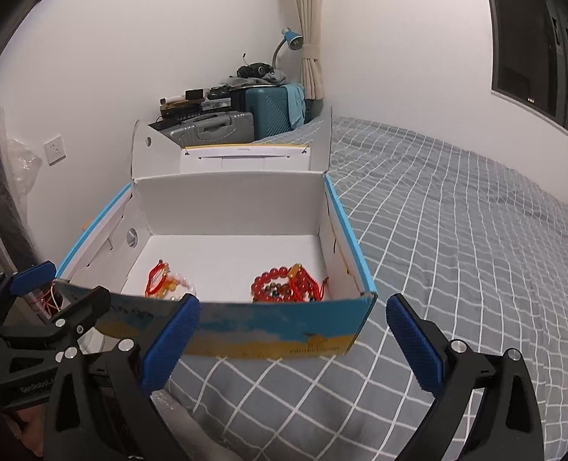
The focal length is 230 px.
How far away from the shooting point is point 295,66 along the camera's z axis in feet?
3.76

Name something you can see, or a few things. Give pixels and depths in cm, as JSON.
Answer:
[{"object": "checked bed", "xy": [458, 221], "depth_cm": 48.0}]

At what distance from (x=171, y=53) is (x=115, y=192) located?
0.69 metres

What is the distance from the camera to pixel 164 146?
0.46 metres

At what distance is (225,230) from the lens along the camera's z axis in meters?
0.40

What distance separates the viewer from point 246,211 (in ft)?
1.25

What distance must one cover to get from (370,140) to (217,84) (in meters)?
0.83

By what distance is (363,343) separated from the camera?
241mm

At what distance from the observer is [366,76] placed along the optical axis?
3.312 feet

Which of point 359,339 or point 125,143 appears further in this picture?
point 125,143

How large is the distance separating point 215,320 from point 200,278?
163 millimetres

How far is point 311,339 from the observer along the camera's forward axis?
0.664ft

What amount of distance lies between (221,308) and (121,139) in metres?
0.99

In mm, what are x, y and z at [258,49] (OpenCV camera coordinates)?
(-165, -1069, 1051)

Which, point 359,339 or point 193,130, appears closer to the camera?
point 359,339

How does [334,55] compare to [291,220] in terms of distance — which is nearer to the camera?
[291,220]

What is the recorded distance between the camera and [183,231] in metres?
0.40

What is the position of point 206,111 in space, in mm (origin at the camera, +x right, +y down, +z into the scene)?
(-350, -530, 890)
